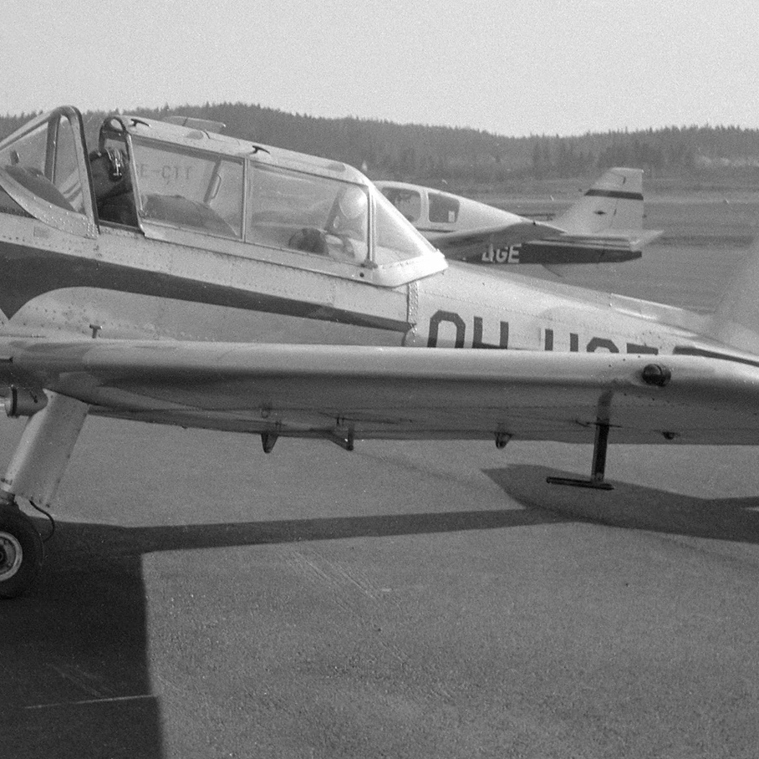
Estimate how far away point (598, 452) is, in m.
4.551
